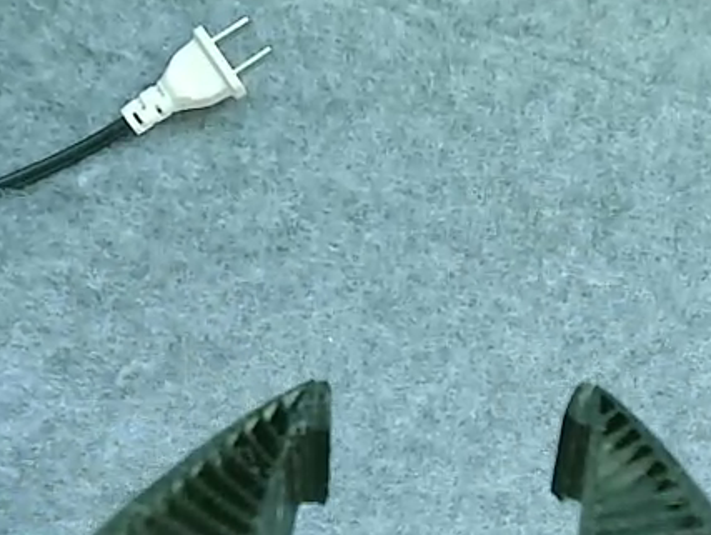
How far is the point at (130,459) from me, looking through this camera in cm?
25.4 cm
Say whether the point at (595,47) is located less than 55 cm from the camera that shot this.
yes
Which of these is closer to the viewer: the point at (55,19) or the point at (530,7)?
the point at (55,19)
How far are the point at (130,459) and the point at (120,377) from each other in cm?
2.8 cm
